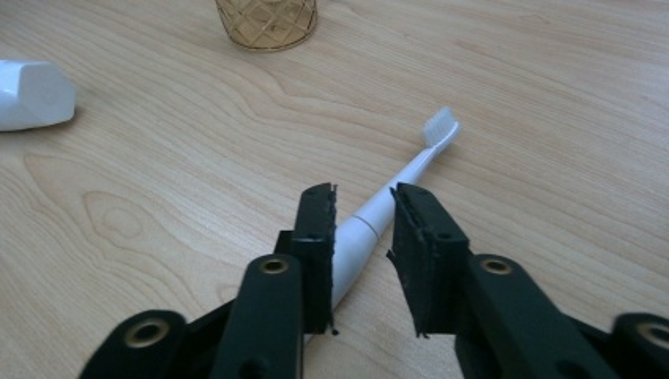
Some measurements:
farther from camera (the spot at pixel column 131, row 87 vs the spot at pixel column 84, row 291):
spot at pixel column 131, row 87
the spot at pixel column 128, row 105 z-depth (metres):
0.222
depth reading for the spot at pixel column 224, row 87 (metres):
0.227
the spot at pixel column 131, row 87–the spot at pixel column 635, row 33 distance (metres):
0.352
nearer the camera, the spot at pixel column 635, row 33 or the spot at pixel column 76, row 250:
spot at pixel column 76, row 250
